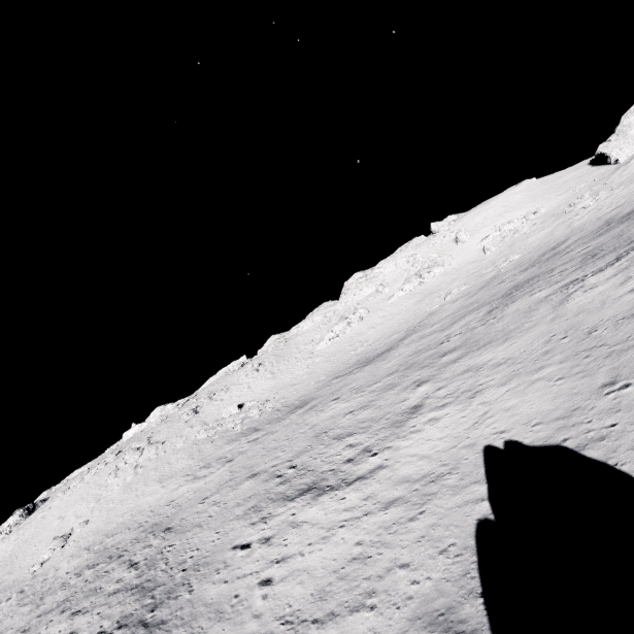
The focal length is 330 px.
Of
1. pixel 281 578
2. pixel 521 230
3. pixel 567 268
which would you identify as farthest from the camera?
pixel 521 230

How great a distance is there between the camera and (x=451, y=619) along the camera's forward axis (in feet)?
25.9

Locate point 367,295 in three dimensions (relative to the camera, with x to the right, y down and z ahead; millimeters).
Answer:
(10647, -4445, 69980)

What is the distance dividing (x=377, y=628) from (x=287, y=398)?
35.3 m

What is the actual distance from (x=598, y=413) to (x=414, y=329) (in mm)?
31599

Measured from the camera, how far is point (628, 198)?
1486 inches

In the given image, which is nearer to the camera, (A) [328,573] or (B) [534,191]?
(A) [328,573]

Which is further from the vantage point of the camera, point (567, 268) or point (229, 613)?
point (567, 268)

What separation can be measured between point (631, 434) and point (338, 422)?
57.2 ft

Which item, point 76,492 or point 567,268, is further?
point 76,492

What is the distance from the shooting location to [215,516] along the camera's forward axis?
2030cm

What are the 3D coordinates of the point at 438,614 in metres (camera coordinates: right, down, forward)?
(3.05, 7.49, 8.17)

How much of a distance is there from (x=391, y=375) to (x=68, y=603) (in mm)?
25865

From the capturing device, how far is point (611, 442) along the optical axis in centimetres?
976

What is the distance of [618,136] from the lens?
2106 inches

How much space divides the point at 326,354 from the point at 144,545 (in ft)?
116

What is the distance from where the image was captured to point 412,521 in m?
11.9

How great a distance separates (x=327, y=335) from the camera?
57.6 meters

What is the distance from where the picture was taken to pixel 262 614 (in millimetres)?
11345

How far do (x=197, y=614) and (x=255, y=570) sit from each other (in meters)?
2.55

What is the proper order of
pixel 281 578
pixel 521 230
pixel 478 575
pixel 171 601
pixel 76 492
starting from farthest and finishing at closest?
pixel 521 230
pixel 76 492
pixel 171 601
pixel 281 578
pixel 478 575

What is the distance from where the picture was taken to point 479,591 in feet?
26.6

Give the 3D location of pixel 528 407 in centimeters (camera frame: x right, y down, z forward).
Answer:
(886, 384, 1381)
